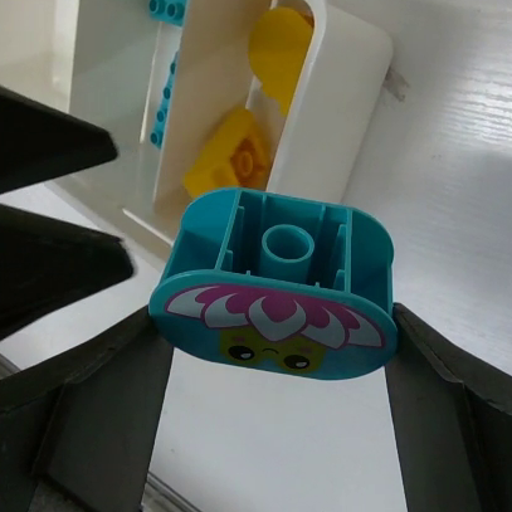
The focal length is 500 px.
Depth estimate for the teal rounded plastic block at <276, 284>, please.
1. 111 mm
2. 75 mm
1

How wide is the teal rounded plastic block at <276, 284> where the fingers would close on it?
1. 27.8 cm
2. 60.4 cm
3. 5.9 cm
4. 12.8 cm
3

